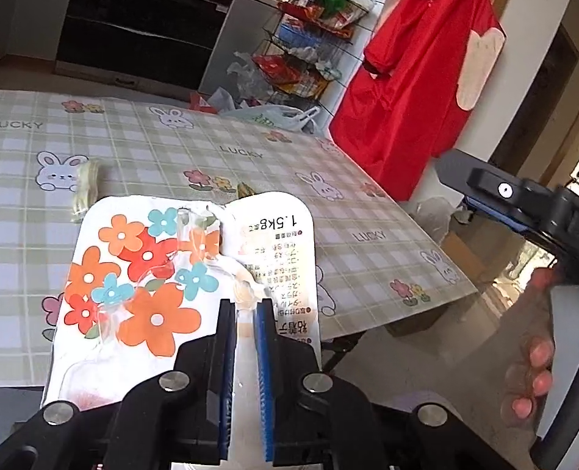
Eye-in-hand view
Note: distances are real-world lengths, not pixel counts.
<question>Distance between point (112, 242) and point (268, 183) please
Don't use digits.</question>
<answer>fifty centimetres</answer>
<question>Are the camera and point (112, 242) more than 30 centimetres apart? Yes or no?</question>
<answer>no</answer>
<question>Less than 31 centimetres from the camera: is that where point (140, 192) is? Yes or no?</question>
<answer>no</answer>
